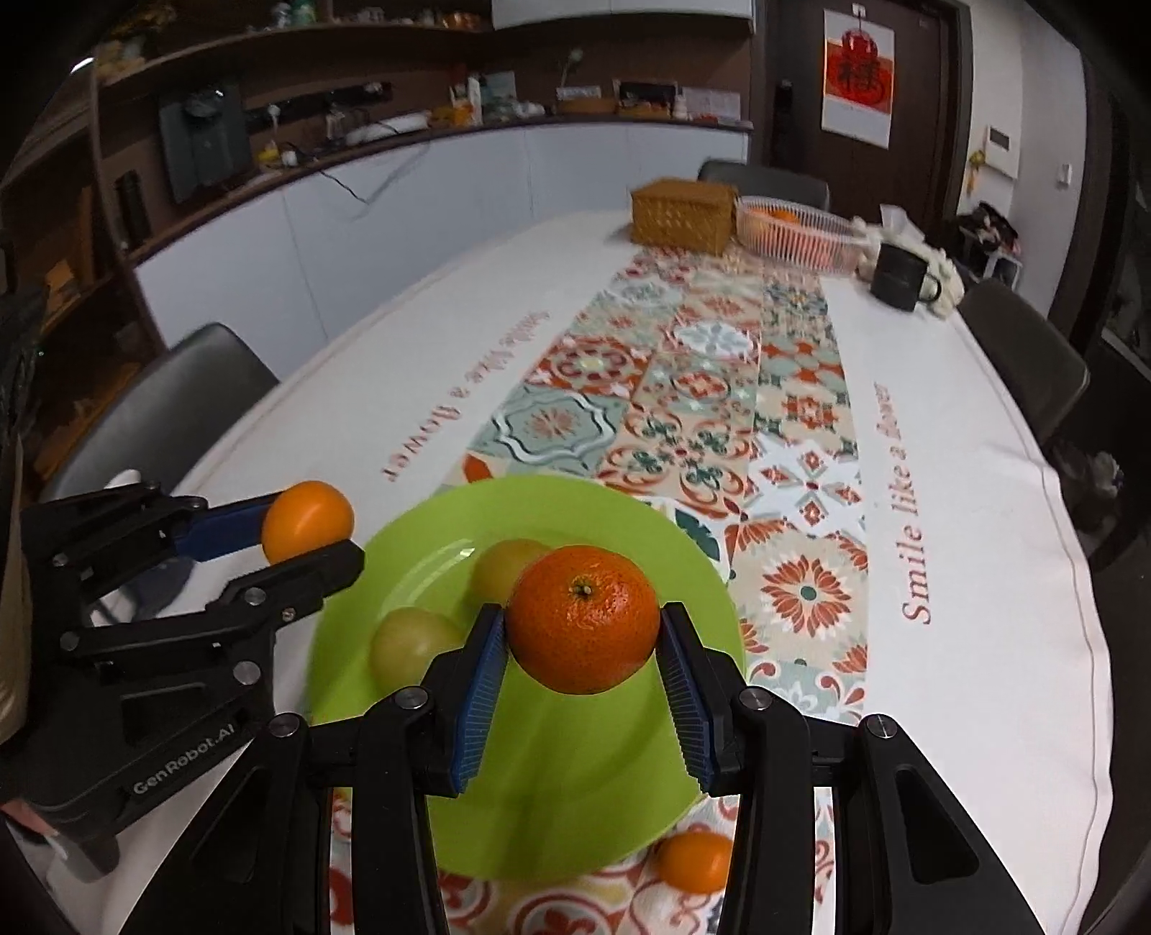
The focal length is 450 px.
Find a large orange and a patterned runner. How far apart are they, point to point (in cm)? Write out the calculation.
Large orange: at (581, 608), depth ≈ 10.2 cm
Patterned runner: at (693, 390), depth ≈ 36.0 cm
Difference across the image ≈ 14.8 cm
Depth difference = 36.0 - 10.2 = 25.8 cm
Distance = sqrt(difference across the image^2 + depth difference^2) = sqrt(14.8^2 + 25.8^2) = 29.7 cm
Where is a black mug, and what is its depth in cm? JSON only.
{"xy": [897, 283], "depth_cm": 49.2}
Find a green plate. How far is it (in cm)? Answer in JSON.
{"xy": [581, 780], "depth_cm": 16.6}
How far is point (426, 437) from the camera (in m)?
0.335
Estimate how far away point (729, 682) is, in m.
0.078
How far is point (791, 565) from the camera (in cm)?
24.3
